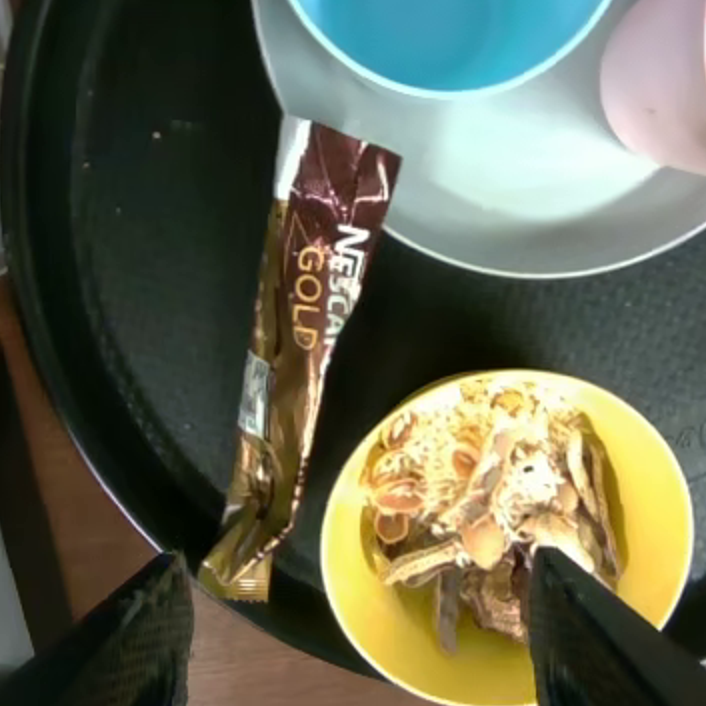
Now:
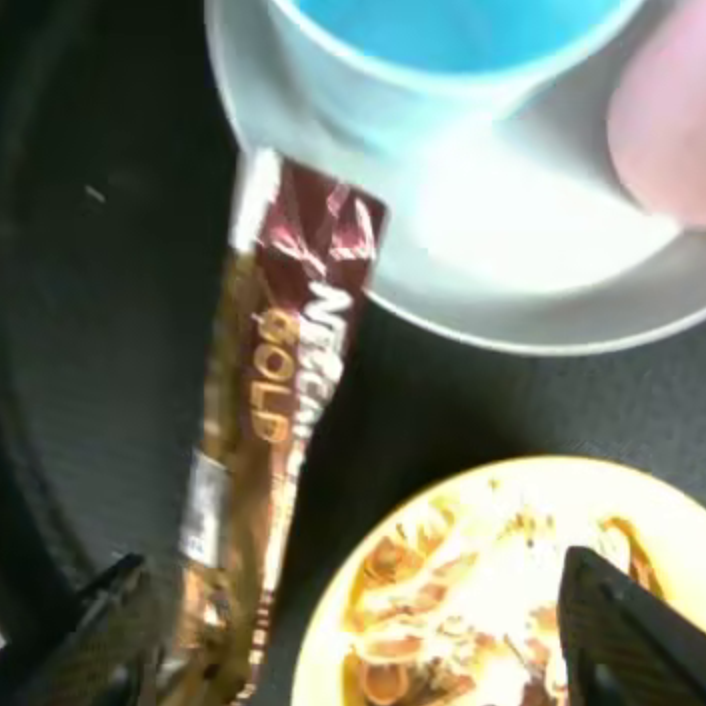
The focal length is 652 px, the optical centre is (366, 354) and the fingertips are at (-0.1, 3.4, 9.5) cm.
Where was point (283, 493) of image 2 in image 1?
[314, 388]
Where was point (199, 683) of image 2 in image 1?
[252, 521]
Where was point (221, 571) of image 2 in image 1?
[268, 441]
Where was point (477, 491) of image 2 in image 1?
[469, 389]
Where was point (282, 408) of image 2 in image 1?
[314, 323]
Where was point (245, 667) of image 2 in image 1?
[286, 511]
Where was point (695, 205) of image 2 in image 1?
[665, 155]
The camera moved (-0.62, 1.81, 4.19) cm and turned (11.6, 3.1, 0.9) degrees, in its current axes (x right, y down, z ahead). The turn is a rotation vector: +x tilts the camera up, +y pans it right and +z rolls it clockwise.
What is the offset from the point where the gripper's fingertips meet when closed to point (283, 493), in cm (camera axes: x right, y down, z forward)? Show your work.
Same point in image 1: (314, 388)
Lens distortion: small
With the camera's turn undone = (314, 388) rotated by (-11.6, -3.1, -0.9) degrees = (278, 525)
Disparity in y = 525 − 493 = 32 px
Pixels from centre = 525 − 354 = 171 px
Depth = (focal length × move down − pixels from centre × move ahead) / disparity = (652 × 1.81 − 171 × 4.19) / 32 = (1180.12 − 716.49) / 32 = 463.63 / 32 = 14.5 cm
Right of the camera = (x − centre x) × depth / focal length = (283 − 366) × 14.5 / 652 = -1.8 cm
Down from the camera = (y − centre y) × depth / focal length = (493 − 354) × 14.5 / 652 = 3.1 cm
From the fingertips = (right, down, depth) − fingertips = (-1.8, 3.1, 14.5) − (-0.1, 3.4, 9.5) = (-1.7, -0.3, 5.0) cm
If I closed now, would that point be between the fingertips? no
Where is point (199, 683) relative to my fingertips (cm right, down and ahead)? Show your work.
Same point in image 1: (252, 521)
Lens distortion: small, but the parallax is too slight for a reliable depth
Estimated depth ≈ 17.1 cm
Right of the camera = (x − centre x) × depth / focal length = (199 − 366) × 17.1 / 652 = -4.4 cm
Down from the camera = (y − centre y) × depth / focal length = (683 − 354) × 17.1 / 652 = 8.6 cm
From the fingertips = (right, down, depth) − fingertips = (-4.4, 8.6, 17.1) − (-0.1, 3.4, 9.5) = (-4.3, 5.2, 7.6) cm
If I closed now, would that point be between the fingertips? no
